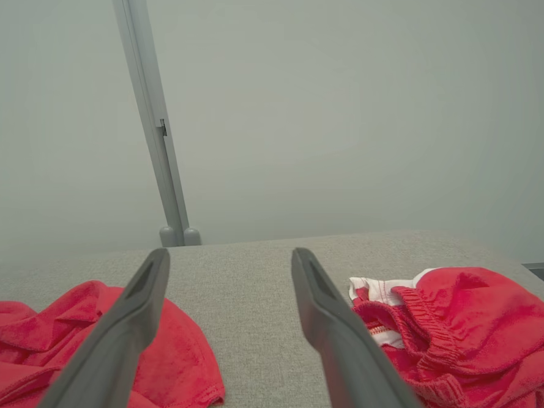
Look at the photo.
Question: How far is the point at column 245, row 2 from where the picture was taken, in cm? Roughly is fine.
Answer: 56

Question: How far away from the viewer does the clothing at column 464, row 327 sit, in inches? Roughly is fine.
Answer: 9

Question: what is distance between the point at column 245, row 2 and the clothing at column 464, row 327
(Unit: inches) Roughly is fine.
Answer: 23

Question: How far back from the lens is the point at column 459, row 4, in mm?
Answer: 594

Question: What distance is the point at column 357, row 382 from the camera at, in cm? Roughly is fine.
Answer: 6

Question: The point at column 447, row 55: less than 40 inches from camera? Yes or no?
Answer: Yes.

